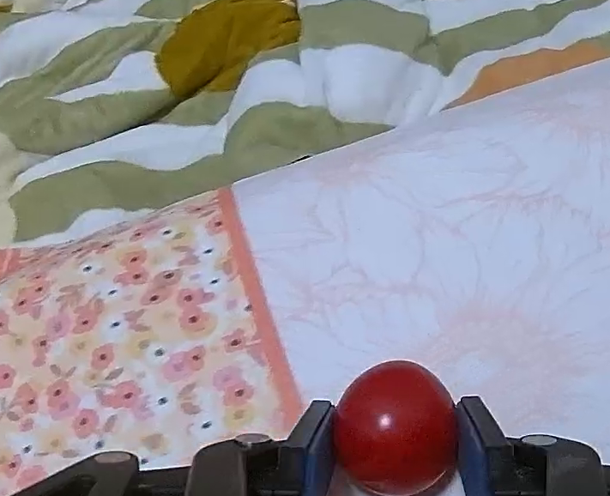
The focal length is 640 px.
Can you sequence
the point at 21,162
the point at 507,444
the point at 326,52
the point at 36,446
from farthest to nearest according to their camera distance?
1. the point at 21,162
2. the point at 326,52
3. the point at 36,446
4. the point at 507,444

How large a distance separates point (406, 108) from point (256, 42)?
0.167 meters

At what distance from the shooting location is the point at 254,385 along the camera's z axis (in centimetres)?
18.1

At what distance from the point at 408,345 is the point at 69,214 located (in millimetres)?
395

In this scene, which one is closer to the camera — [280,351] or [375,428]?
[375,428]

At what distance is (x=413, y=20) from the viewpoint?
1.862 ft

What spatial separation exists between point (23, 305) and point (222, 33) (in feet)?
1.474

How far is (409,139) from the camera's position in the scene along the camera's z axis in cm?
23.8

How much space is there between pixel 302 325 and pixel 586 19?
0.487 metres

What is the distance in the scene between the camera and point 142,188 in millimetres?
506

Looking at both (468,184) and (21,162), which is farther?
(21,162)

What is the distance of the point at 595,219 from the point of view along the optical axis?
0.648ft

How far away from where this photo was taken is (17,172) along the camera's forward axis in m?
0.549

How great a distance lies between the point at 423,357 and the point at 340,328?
0.087 feet

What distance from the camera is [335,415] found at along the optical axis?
0.476 feet

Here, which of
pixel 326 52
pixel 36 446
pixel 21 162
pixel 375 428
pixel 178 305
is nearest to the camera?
pixel 375 428

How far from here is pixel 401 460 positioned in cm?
13.5

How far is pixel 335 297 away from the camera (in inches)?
7.72

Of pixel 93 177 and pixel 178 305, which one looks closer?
pixel 178 305

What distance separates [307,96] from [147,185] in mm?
146

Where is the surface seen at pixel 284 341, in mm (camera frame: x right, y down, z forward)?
(-6, 28, 189)

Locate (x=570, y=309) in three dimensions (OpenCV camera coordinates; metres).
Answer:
(0.078, 0.018, 0.178)

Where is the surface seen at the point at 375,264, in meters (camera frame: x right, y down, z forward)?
(0.022, 0.005, 0.201)
